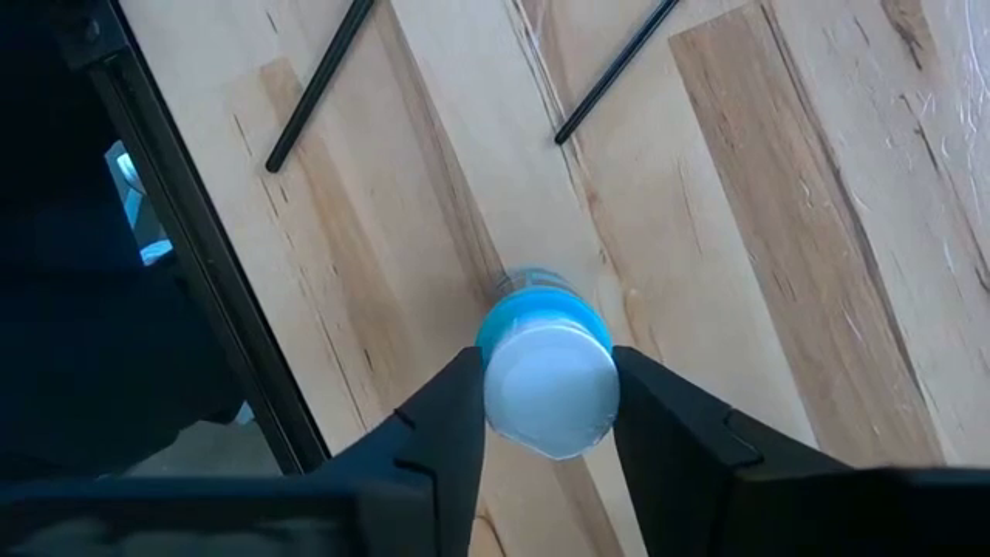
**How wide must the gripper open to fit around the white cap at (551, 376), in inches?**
approx. 1.0 inches

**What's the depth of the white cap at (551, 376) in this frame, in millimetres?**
approx. 95 millimetres

